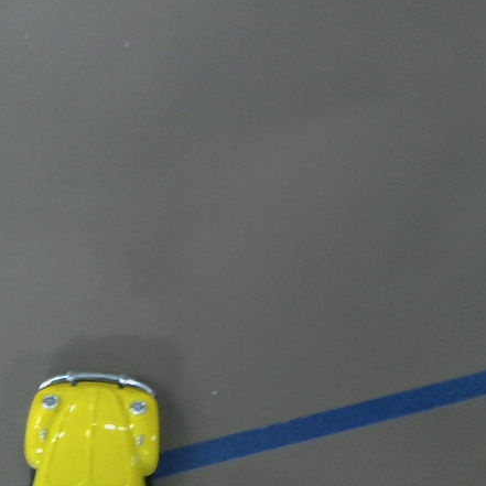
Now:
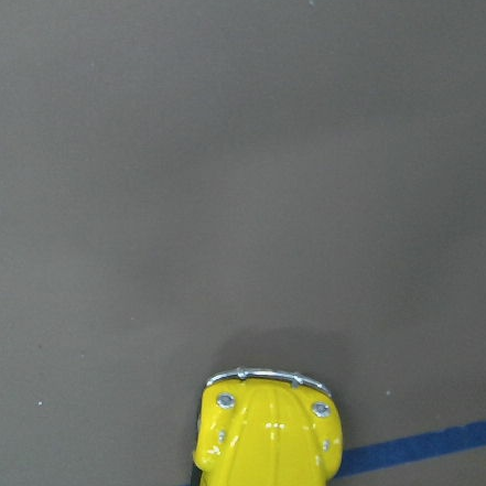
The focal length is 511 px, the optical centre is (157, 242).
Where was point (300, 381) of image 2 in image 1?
[124, 383]
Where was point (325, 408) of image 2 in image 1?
[142, 406]
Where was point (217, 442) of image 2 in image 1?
[39, 440]
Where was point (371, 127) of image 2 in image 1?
[186, 151]
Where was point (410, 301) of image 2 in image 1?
[230, 307]
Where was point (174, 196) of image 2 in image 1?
[9, 215]
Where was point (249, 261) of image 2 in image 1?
[81, 273]
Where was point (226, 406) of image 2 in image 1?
[49, 406]
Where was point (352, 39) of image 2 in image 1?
[165, 73]
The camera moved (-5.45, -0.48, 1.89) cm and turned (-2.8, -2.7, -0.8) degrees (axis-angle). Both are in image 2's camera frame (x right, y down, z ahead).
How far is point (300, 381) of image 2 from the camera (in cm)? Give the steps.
Same point in image 1: (124, 383)
Lens distortion: small
Corrected for the turn = (124, 383) rotated by (2.8, 2.7, 0.8) degrees = (147, 356)
Parallax in x = 147 - 300 = -153 px
Pixels from centre = 147 - 157 = -10 px
Depth = (focal length * move right - pixels from centre * move ahead) / parallax = (511 * (-5.45) - (-10) * 1.89) / (-153) = (-2784.95 - (-18.9)) / (-153) = -2766.05 / (-153) = 18.1 cm
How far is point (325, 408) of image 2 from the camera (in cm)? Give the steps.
Same point in image 1: (142, 406)
Lens distortion: small
Corrected for the turn = (142, 406) rotated by (2.8, 2.7, 0.8) degrees = (164, 379)
Parallax in x = 164 - 325 = -161 px
Pixels from centre = 164 - 157 = 7 px
Depth = (focal length * move right - pixels from centre * move ahead) / parallax = (511 * (-5.45) - 7 * 1.89) / (-161) = (-2784.95 - 13.23) / (-161) = -2798.18 / (-161) = 17.4 cm
